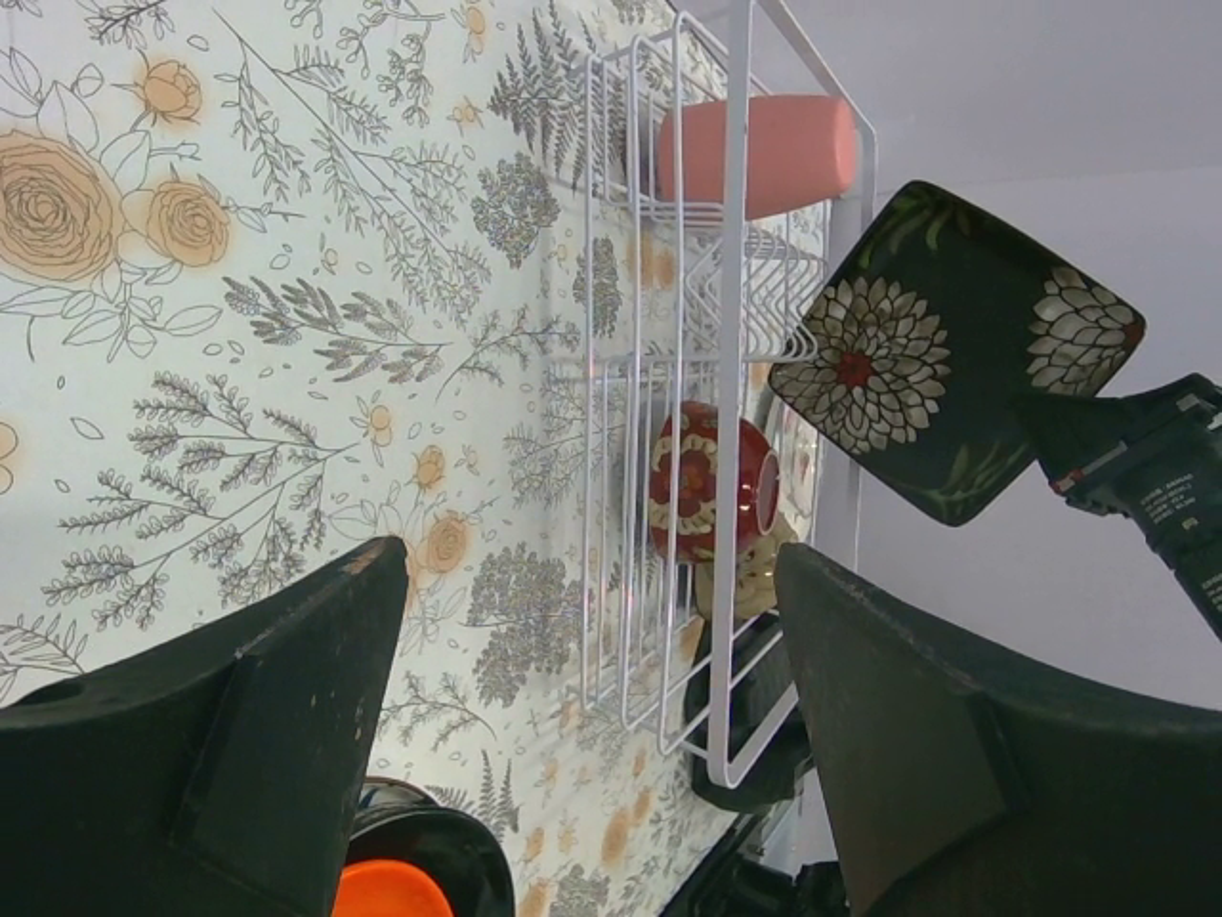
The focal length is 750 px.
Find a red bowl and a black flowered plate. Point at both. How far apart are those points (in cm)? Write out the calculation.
Red bowl: at (697, 419), depth ≈ 49.8 cm
Black flowered plate: at (948, 314), depth ≈ 53.9 cm
Difference in the image plane ≈ 20.3 cm
Depth difference = 53.9 - 49.8 = 4.1 cm
Straight-line distance = sqrt(difference in the image plane^2 + depth difference^2) = sqrt(20.3^2 + 4.1^2) = 20.7 cm
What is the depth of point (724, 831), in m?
0.760
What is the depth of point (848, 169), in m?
0.442
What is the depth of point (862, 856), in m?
0.102
